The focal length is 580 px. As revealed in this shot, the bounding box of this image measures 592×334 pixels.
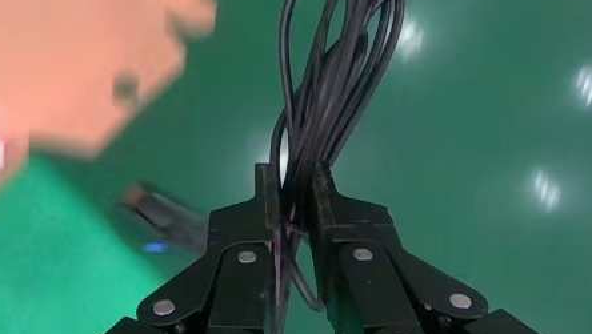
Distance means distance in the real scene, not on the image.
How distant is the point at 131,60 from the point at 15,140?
118 mm

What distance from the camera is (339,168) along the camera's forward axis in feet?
2.112

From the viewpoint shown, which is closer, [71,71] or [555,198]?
[71,71]

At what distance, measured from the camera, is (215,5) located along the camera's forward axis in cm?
62.4

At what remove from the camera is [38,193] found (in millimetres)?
468

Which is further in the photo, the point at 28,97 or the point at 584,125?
the point at 584,125

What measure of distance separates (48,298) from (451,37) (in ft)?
2.041

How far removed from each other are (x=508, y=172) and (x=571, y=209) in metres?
0.118

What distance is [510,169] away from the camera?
787 mm

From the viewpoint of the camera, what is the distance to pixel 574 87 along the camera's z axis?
92.7 centimetres

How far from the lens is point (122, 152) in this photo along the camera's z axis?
1.699 feet

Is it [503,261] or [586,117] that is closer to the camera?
[503,261]

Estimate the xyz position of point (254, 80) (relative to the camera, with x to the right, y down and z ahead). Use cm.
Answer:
(-4.6, -9.3, 62.3)

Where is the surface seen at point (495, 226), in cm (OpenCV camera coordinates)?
(24.5, 7.4, 73.6)

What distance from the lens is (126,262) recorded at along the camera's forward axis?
1.593 feet

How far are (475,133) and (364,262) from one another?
70.2cm

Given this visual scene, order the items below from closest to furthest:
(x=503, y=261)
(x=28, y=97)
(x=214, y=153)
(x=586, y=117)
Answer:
(x=28, y=97) → (x=214, y=153) → (x=503, y=261) → (x=586, y=117)

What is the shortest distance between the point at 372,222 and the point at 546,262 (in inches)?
27.82

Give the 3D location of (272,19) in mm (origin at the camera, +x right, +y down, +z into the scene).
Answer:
(-28, -168, 662)

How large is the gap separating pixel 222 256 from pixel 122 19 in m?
0.430

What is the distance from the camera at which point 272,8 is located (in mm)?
665

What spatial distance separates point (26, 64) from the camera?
0.443 metres

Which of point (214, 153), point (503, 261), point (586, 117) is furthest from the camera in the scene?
point (586, 117)
